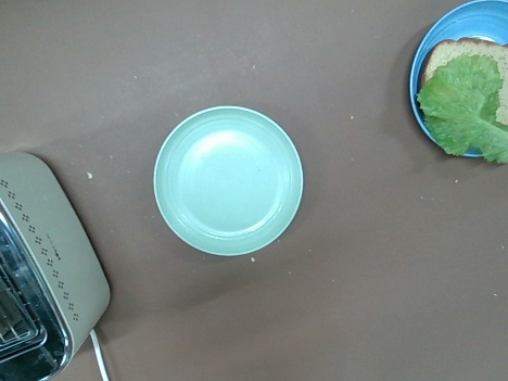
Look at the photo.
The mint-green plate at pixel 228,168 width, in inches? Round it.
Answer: The mint-green plate at pixel 228,168: about 8 in.
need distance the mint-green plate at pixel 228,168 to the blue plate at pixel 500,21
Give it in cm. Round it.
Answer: Estimated: 41 cm.
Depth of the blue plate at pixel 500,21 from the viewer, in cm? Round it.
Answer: Around 55 cm.
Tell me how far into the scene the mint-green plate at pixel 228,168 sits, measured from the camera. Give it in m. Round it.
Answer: Around 0.57 m.
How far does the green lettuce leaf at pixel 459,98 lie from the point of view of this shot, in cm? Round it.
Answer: Close to 53 cm.
